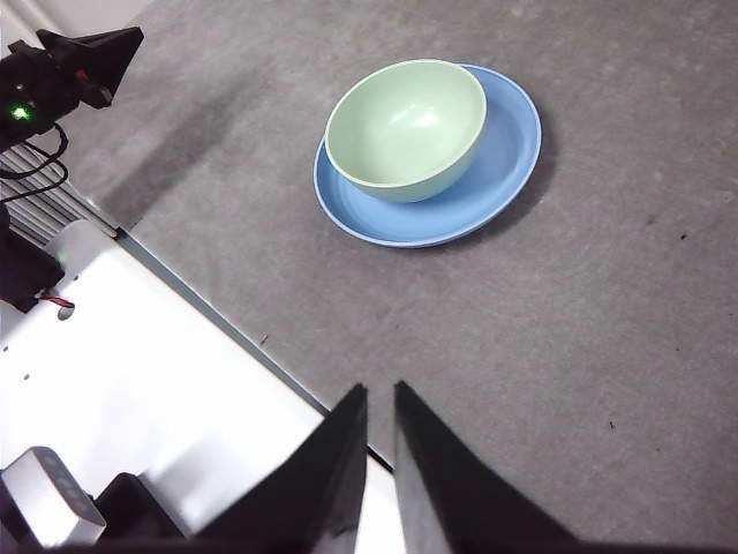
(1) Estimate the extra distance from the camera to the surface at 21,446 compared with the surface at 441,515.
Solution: Roughly 0.379 metres
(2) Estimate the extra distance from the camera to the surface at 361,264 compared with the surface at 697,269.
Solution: Roughly 0.081 metres
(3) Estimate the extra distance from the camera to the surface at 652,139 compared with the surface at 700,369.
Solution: Roughly 0.085 metres
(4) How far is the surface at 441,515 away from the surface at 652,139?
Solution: Roughly 0.428 metres
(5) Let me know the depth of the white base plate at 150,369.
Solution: Roughly 0.451 metres
